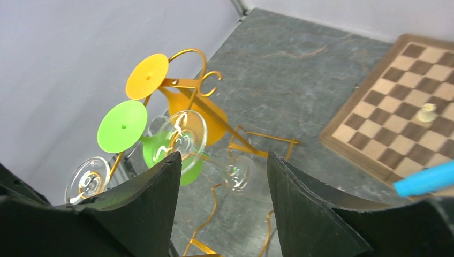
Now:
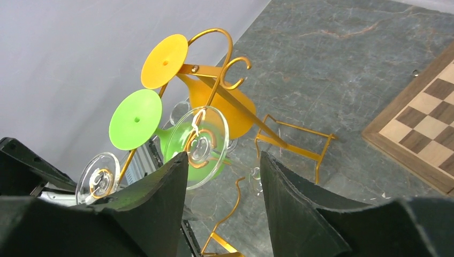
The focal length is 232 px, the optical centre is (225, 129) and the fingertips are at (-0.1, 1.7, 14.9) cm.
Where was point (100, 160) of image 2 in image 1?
[90, 164]
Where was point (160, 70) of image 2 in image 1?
[144, 84]
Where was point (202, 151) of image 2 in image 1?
[184, 147]
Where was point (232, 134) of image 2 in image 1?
[209, 135]
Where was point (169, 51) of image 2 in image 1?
[152, 68]
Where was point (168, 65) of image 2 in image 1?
[151, 79]
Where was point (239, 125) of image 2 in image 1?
[214, 132]
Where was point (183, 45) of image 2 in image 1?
[164, 62]
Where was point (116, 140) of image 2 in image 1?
[105, 145]
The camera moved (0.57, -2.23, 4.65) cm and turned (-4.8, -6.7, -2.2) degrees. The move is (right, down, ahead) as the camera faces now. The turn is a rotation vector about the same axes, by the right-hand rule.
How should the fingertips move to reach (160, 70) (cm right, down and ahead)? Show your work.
Match in image 1: (144, 84)
Lens distortion: small
With the camera's turn undone = (144, 84) rotated by (4.8, 6.7, 2.2) degrees = (174, 63)
Shift in x = 174 − 160 = 14 px
Pixels from centre = 174 − 225 = -51 px
Depth = (focal length × move right − pixels from centre × move ahead) ÷ shift = (232 × 0.57 − (-51) × 4.65) ÷ 14 = (132.24 − (-237.15)) ÷ 14 = 369.39 ÷ 14 = 26.4 cm
Right of the camera = (x − centre x) × depth ÷ focal length = (160 − 225) × 26.4 ÷ 232 = -7.4 cm
Down from the camera = (y − centre y) × depth ÷ focal length = (70 − 129) × 26.4 ÷ 232 = -6.7 cm
From the fingertips = (right, down, depth) − fingertips = (-7.4, -6.7, 26.4) − (-0.1, 1.7, 14.9) = (-7.3, -8.4, 11.5) cm
Between the fingers? no
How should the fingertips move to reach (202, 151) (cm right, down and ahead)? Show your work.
Match in image 1: (184, 147)
Lens distortion: small
With the camera's turn undone = (184, 147) rotated by (4.8, 6.7, 2.2) degrees = (211, 126)
Shift in y = 126 − 151 = -25 px
Pixels from centre = 126 − 129 = -3 px
Depth = (focal length × move down − pixels from centre × move ahead) ÷ shift = (232 × (-2.23) − (-3) × 4.65) ÷ (-25) = (-517.36 − (-13.95)) ÷ (-25) = -503.41 ÷ (-25) = 20.1 cm
Right of the camera = (x − centre x) × depth ÷ focal length = (202 − 225) × 20.1 ÷ 232 = -2.0 cm
Down from the camera = (y − centre y) × depth ÷ focal length = (151 − 129) × 20.1 ÷ 232 = 1.9 cm
From the fingertips = (right, down, depth) − fingertips = (-2.0, 1.9, 20.1) − (-0.1, 1.7, 14.9) = (-1.9, 0.2, 5.2) cm
Between the fingers? no
